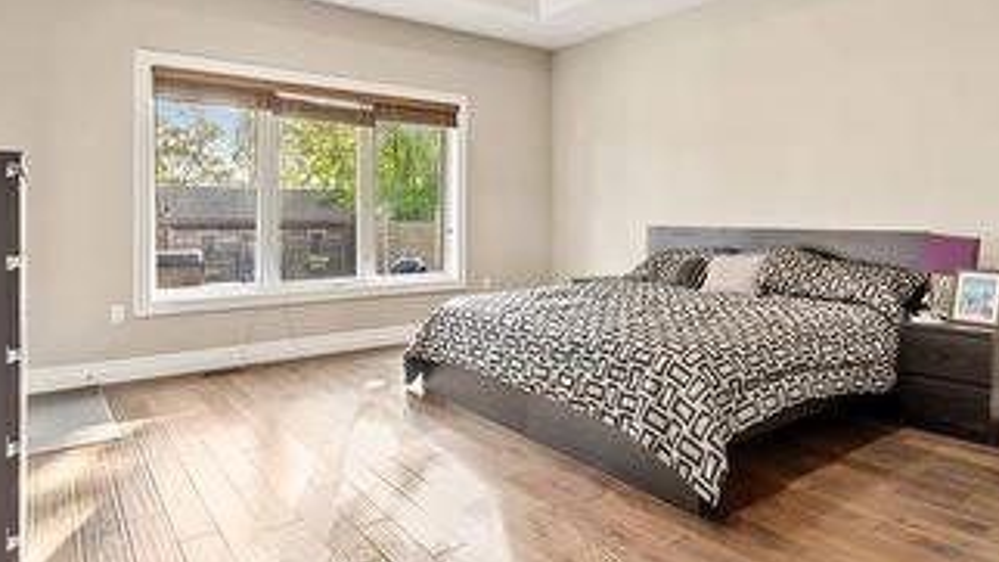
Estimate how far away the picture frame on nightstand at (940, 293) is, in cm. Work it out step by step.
Endpoints: (943, 272), (938, 318)
True size ≈ 25.0 cm
Size in the image = √((943 − 938)² + (318 − 272)²) = 46 px
Focal length ≈ 650 px
Depth = focal length × true size ÷ size in the image = 650 × 25.0 ÷ 46 = 353.3 cm
